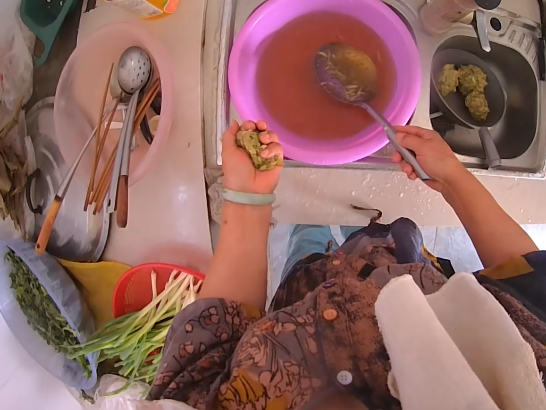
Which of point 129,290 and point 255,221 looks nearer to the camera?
point 255,221

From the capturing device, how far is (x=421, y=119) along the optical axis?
46.9 centimetres

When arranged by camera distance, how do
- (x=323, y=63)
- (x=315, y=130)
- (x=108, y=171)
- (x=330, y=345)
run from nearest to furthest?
(x=330, y=345), (x=108, y=171), (x=323, y=63), (x=315, y=130)

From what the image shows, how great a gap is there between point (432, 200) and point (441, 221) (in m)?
0.054

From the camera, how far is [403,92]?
0.473 meters

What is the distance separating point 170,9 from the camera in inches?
16.57

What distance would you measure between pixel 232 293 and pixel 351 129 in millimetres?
443

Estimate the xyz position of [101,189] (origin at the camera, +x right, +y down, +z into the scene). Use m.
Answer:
(-0.307, -0.022, 0.450)

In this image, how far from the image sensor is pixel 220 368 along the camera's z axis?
0.262 meters

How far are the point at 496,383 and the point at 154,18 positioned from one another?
669mm

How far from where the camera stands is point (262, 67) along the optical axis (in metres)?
0.528

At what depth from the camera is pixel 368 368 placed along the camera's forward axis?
0.186 meters

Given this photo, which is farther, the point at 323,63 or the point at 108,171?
the point at 323,63

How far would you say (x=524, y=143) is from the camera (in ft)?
1.552

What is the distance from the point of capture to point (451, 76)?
1.649 ft

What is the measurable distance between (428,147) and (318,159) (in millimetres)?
197

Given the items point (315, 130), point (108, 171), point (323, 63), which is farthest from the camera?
point (315, 130)

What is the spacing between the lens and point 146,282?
604 mm

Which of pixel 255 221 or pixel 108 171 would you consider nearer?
pixel 255 221

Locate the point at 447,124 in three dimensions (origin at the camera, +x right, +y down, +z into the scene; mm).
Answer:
(398, -186, 562)

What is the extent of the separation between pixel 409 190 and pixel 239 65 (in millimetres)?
396

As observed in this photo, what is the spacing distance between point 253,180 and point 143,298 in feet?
1.465

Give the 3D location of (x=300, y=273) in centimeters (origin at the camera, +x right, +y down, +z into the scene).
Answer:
(3.6, 9.5, 39.5)
